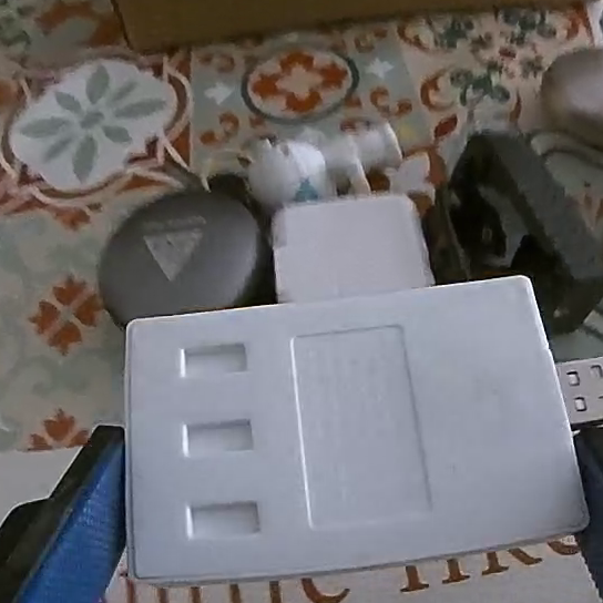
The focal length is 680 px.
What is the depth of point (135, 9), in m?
0.280
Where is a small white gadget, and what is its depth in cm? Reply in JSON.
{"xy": [320, 167], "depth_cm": 22.3}
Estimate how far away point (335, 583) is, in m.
0.165
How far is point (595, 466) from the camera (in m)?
0.098
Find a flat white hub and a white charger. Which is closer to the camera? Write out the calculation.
Flat white hub: pixel (348, 422), depth ≈ 10.9 cm
White charger: pixel (354, 245), depth ≈ 19.3 cm
Comparison: 10.9 < 19.3
Answer: flat white hub
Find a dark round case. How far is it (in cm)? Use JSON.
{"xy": [182, 256], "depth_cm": 19.6}
